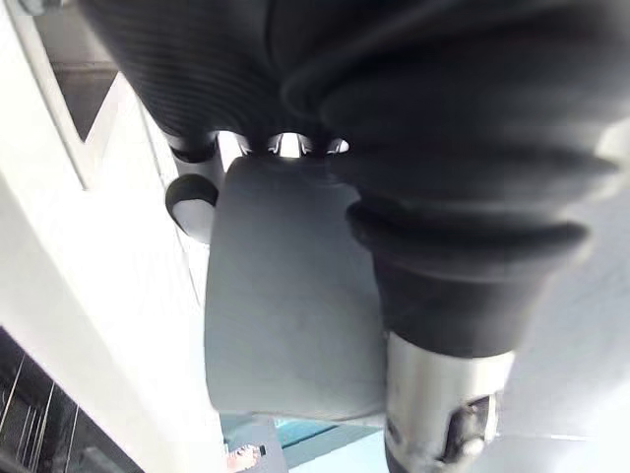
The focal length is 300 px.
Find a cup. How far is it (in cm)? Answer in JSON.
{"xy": [296, 286], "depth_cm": 8.2}
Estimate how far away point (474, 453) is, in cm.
7.4
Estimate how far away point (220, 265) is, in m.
0.083
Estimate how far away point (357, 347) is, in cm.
8.1
